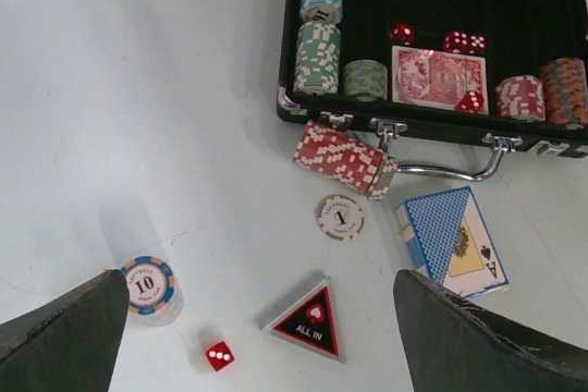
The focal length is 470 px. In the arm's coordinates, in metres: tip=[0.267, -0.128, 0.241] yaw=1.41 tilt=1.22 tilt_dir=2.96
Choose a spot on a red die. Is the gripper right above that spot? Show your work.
Red die: at (220, 357)
Where the gripper would land: (239, 342)
Offset right in the image ≈ -0.014 m
Offset up in the image ≈ -0.012 m
Image right, in the arm's axes = (cos(yaw), sin(yaw)) = (cos(1.41), sin(1.41)) = (0.160, 0.987)
Image up, in the arm's axes = (-sin(yaw), cos(yaw)) = (-0.987, 0.160)
Move = offset right * image right + offset up * image up = -0.014 * (0.160, 0.987) + (-0.012) * (-0.987, 0.160) = (0.010, -0.016) m
Target = tip + move = (0.267, -0.128) + (0.010, -0.016) = (0.277, -0.144) m
Distance to move = sqrt(0.010^2 + (-0.016)^2) = 0.019 m
Lined up (within 0.02 m)? 0.019 < 0.02, so yes
